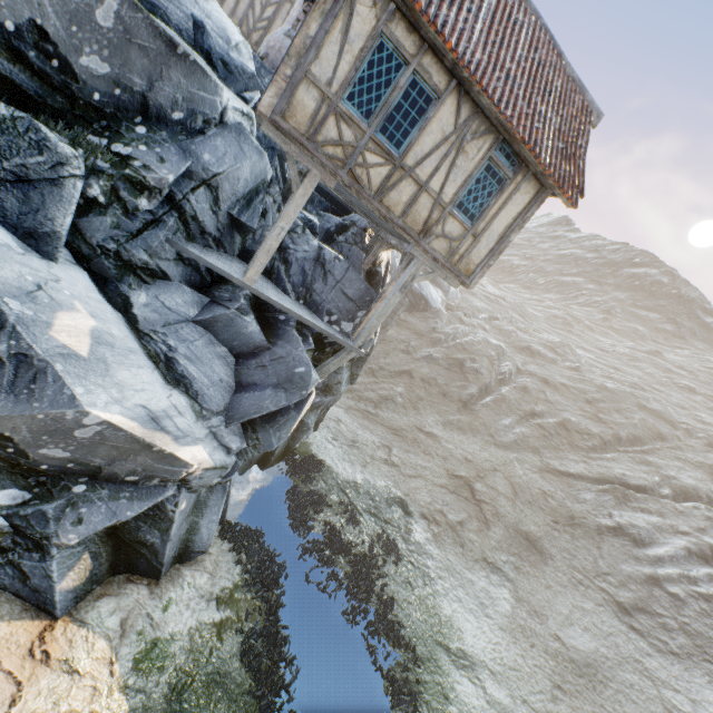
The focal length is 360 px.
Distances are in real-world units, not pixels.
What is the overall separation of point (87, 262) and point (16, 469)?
12.4ft

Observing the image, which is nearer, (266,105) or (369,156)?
(266,105)

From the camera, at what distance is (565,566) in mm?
17516

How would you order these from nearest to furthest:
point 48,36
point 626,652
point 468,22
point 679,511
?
1. point 48,36
2. point 468,22
3. point 626,652
4. point 679,511

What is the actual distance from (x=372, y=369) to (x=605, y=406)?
23.7m

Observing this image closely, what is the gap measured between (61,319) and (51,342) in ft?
1.42

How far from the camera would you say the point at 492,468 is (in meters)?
22.2

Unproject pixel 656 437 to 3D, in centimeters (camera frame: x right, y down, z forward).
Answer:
(2694, 725, 3198)

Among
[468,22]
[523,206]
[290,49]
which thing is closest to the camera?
[290,49]

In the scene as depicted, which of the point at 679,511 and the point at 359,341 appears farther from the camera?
the point at 679,511

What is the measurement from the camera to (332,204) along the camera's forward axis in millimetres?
14102

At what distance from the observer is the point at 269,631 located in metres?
8.64

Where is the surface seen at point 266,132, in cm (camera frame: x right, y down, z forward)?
(-176, -441, 700)

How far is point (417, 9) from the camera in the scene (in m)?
6.25

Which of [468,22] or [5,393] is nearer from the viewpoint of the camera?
[5,393]

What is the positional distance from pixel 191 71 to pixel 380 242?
6738mm

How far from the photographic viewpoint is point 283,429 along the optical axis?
9203 mm

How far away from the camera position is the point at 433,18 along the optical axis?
6402mm

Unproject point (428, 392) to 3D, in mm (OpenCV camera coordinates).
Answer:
(5534, 2788, 27453)

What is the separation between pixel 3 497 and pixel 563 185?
1244 cm

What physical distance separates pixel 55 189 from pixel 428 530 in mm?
16639

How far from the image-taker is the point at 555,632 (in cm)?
1425

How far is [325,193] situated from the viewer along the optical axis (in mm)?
13852
